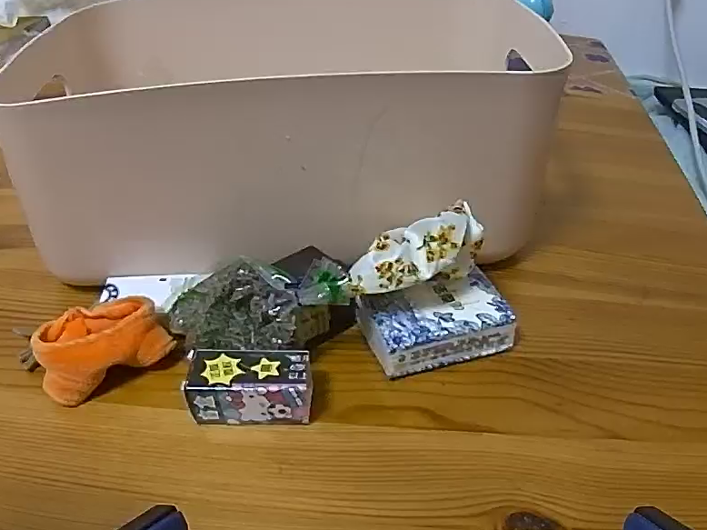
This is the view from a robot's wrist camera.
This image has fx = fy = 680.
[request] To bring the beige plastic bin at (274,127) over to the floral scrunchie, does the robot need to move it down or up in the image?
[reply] Down.
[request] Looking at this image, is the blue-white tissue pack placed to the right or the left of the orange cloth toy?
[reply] Right.
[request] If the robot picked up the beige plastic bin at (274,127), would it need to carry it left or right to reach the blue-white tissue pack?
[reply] Right.
